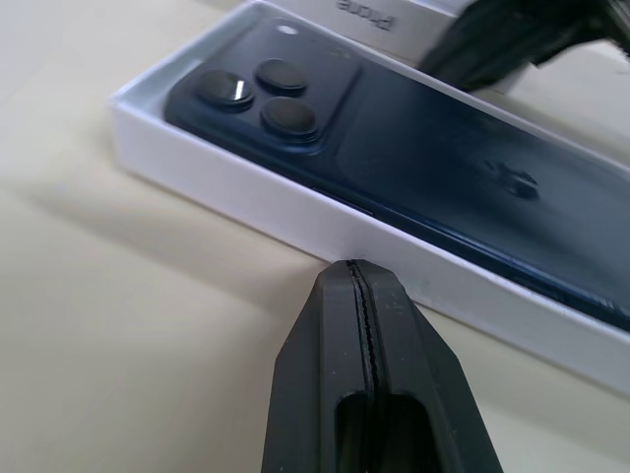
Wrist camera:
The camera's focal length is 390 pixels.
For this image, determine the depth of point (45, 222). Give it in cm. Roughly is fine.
Maybe 9 cm.

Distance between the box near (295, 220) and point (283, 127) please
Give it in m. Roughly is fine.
Close to 0.02 m.

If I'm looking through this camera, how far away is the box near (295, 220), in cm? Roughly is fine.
It's roughly 10 cm from the lens.

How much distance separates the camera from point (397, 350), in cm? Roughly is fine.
That's 6 cm.

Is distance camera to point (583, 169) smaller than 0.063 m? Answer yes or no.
no

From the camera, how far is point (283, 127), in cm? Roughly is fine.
9 cm.

